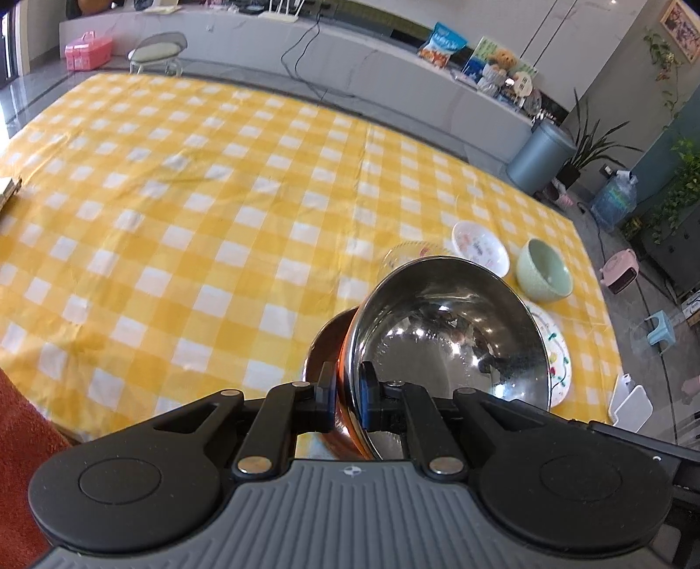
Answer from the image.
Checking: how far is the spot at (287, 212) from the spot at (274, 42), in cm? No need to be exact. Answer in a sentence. Between the spot at (287, 212) and the spot at (274, 42), the distance is 146 centimetres.
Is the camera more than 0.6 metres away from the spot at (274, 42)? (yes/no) yes
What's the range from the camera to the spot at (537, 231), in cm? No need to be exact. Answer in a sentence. The camera is separated from the spot at (537, 231) by 53 centimetres.
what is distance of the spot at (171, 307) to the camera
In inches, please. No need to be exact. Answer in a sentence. Looking through the camera, the spot at (171, 307) is about 10 inches away.
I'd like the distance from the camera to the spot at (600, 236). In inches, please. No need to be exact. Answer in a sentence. In this image, the depth of the spot at (600, 236) is roughly 67 inches.
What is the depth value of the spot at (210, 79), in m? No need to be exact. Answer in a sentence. From where the picture was taken, the spot at (210, 79) is about 1.19 metres away.
